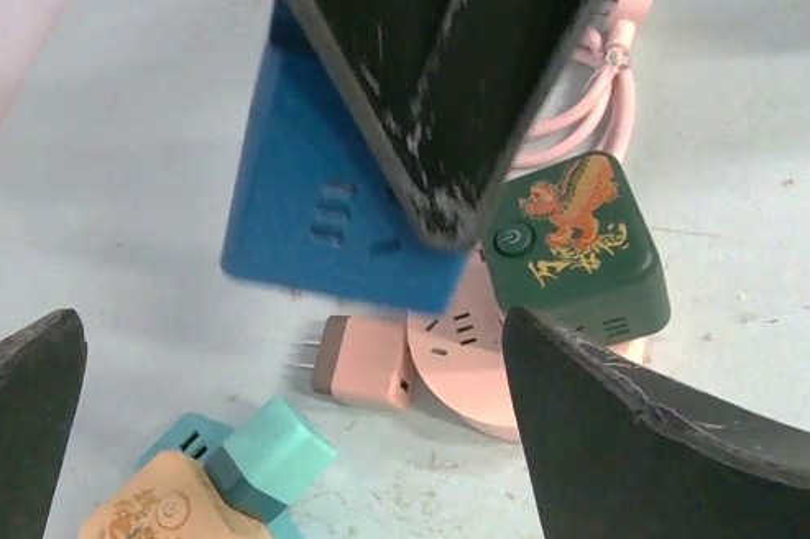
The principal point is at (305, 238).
Prompt: Suppose the camera sits at the origin with axes x right, y down, z forward. Where, in m, is the plug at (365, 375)?
Response: (0.028, 0.065, 0.336)

Prompt: position of the blue cube socket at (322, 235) wrt camera, x right, y down, z forward, units m?
Response: (0.004, -0.001, 0.163)

